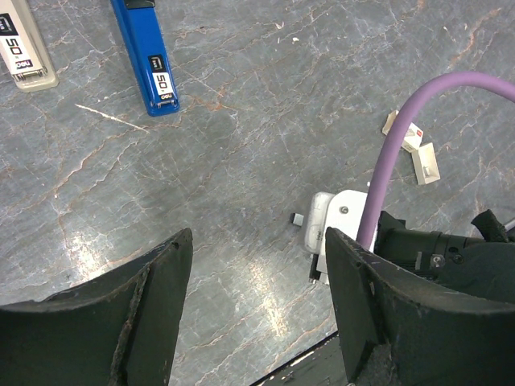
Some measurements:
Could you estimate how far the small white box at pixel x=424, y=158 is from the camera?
431 mm
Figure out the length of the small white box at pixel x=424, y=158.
52 mm
